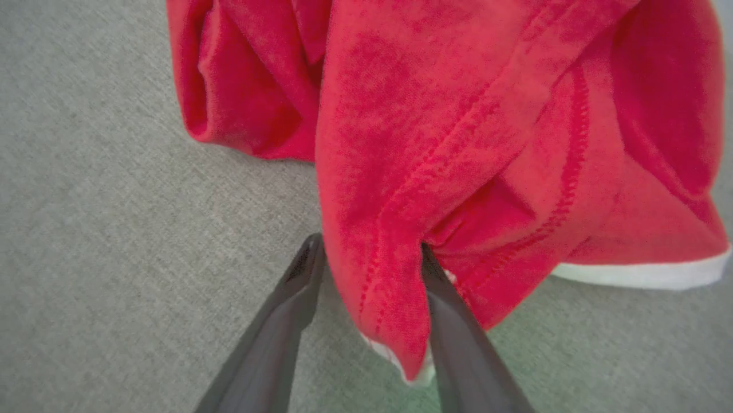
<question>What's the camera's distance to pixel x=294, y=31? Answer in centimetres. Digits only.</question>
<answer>8.1</answer>
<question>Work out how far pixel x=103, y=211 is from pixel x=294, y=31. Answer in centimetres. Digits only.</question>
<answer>9.7</answer>
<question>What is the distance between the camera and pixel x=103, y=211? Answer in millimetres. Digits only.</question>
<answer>104</answer>
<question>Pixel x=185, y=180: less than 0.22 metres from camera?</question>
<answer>yes</answer>
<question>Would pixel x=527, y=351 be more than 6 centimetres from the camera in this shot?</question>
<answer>yes</answer>
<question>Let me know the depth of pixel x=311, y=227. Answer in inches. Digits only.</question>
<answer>4.0</answer>
